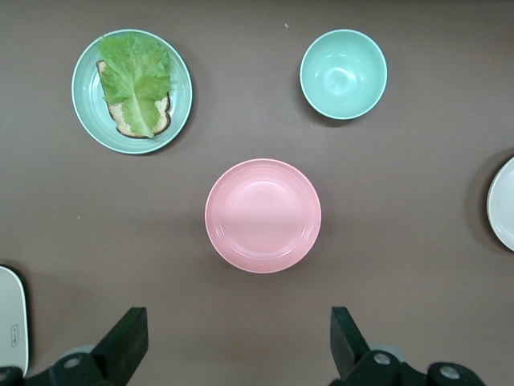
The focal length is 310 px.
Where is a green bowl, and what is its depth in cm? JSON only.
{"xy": [343, 68], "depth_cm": 51.6}
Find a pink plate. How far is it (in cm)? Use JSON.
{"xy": [263, 209], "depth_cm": 55.4}
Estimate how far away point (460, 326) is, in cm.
57.4
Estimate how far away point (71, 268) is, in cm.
56.8
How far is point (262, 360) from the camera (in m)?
0.584
